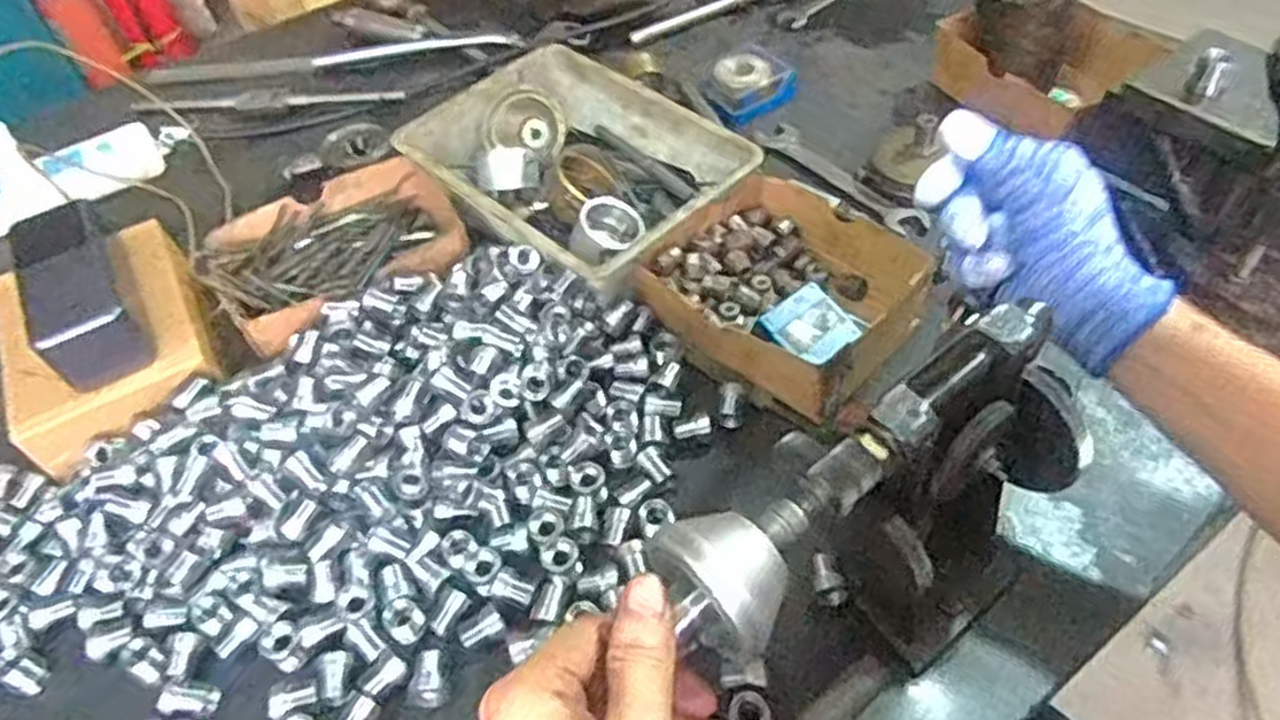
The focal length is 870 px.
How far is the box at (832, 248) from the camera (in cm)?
59.7
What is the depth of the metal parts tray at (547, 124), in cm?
66.5
